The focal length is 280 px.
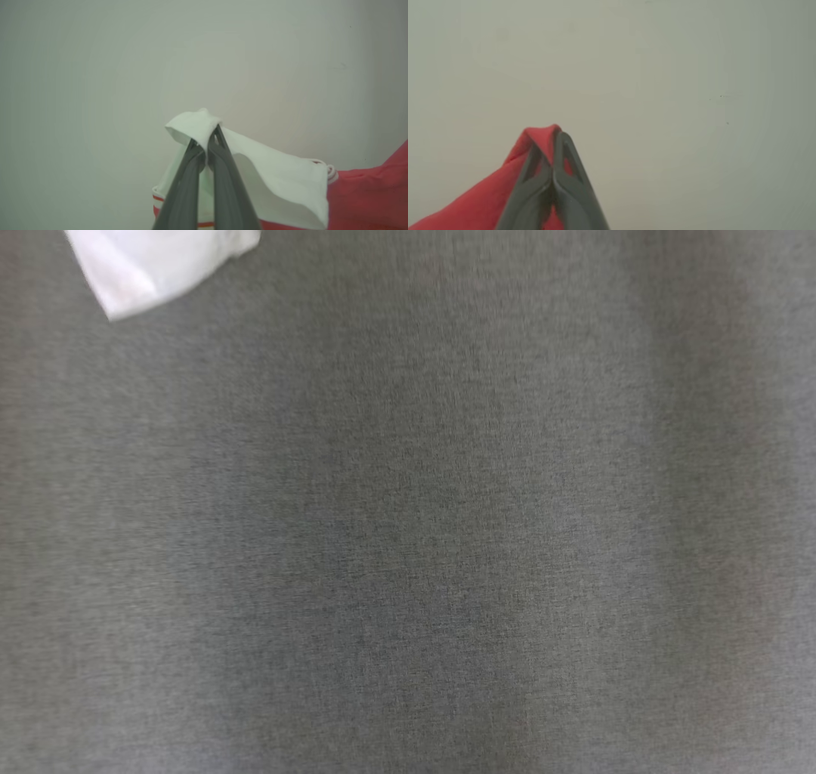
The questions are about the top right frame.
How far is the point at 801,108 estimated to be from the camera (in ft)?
1.048

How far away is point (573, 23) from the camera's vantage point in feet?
1.104

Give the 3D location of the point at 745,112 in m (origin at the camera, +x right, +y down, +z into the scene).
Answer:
(0.144, -0.002, 0.328)

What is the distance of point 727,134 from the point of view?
1.082ft

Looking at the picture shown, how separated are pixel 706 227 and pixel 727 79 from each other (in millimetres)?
171

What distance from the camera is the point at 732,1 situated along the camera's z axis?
1.056ft

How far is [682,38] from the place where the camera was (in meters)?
0.330

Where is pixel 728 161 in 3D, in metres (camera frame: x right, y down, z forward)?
(0.128, 0.053, 0.331)

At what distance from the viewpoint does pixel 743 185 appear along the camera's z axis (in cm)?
32.9

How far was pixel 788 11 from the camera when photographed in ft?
1.043

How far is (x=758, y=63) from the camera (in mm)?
325

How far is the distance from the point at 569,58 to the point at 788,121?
249 millimetres

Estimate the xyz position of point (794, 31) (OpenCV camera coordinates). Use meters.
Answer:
(0.185, -0.084, 0.318)

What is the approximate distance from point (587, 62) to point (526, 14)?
98mm

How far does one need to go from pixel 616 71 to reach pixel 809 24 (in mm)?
199

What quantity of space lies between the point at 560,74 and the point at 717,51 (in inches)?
7.05

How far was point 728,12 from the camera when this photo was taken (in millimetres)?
324

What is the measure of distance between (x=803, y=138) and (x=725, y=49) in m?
0.123
